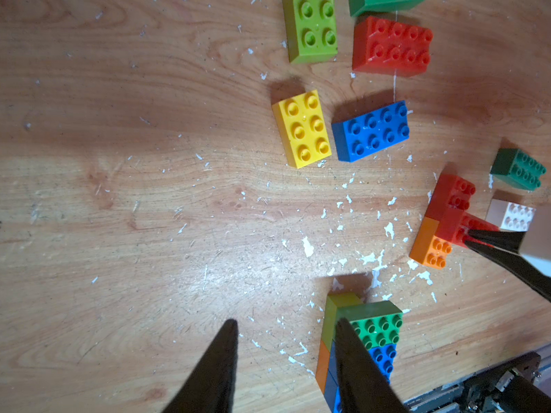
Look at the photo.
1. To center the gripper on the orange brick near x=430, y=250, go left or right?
Right, judging by the image.
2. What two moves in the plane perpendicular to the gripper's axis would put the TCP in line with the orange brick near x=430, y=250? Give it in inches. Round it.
It's 6 inches to the right and 3 inches down in the gripper's frame.
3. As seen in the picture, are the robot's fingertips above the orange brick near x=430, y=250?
No.
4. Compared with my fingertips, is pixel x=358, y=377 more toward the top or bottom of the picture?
Pixel x=358, y=377 is closer to the bottom edge than the fingertips.
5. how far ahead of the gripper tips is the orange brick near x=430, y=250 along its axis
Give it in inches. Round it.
Looks like 5 inches.
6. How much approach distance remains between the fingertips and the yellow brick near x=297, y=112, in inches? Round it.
Roughly 4 inches.
